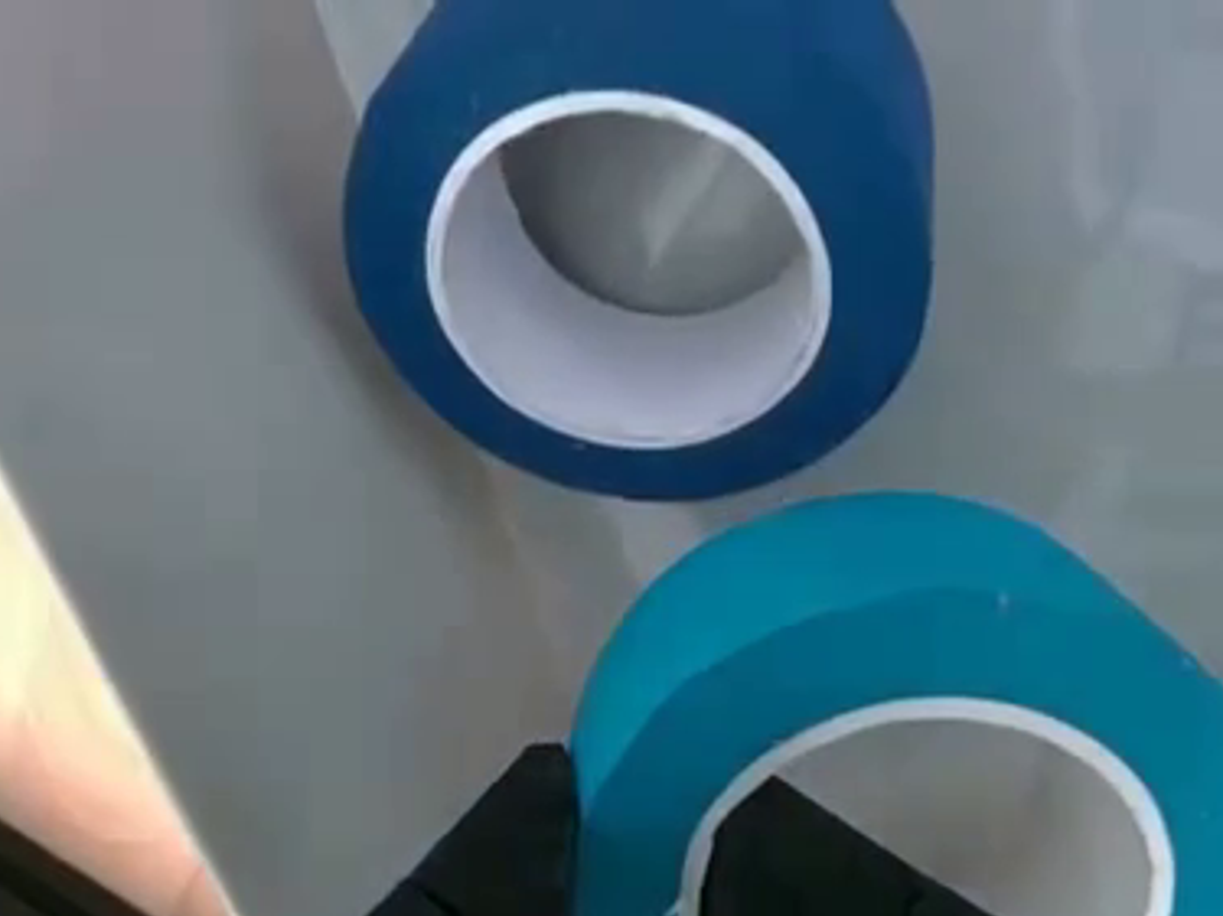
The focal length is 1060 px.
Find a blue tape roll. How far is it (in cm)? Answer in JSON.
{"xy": [666, 409], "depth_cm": 12.2}
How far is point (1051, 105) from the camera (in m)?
0.12
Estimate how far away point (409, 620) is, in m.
0.13
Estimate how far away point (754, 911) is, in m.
0.08
